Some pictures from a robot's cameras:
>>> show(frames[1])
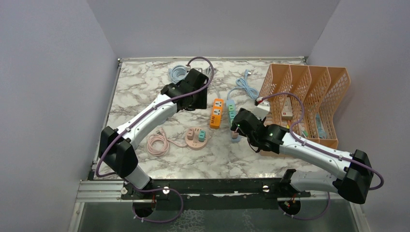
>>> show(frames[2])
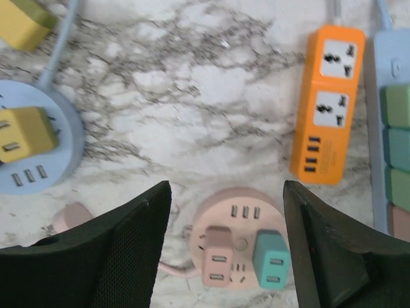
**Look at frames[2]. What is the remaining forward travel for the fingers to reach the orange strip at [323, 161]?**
About 10.2 centimetres along the axis.

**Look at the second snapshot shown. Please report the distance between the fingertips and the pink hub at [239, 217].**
Distance is 16.2 centimetres.

